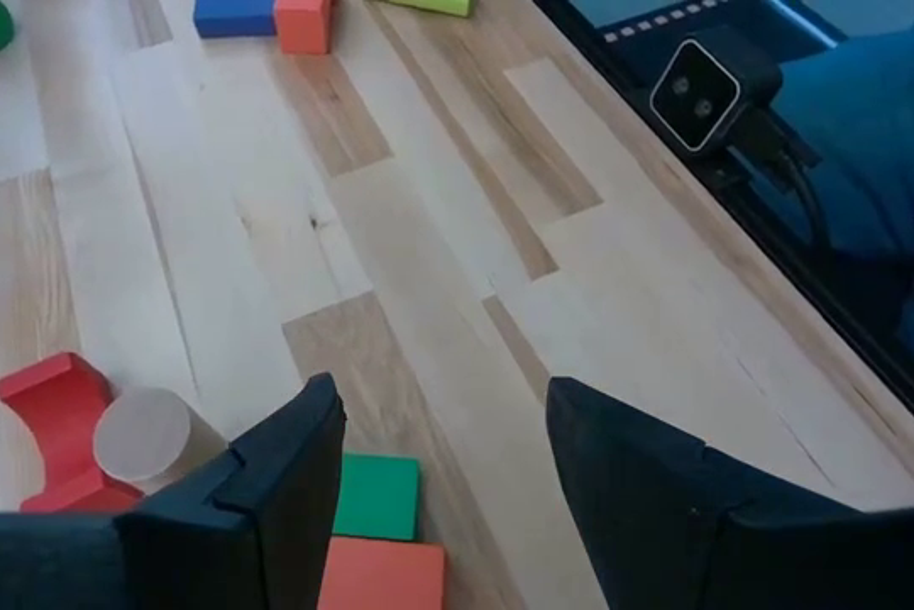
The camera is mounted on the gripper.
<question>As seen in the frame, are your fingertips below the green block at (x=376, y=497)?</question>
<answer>no</answer>
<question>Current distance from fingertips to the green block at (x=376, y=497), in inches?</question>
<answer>4.2</answer>
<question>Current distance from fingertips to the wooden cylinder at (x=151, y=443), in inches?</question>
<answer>4.1</answer>
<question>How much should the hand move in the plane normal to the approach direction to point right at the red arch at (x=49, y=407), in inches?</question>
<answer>left 5.8 / down 2.1</answer>
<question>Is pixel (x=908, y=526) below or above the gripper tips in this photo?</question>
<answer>below</answer>
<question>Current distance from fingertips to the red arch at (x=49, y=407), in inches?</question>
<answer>7.1</answer>
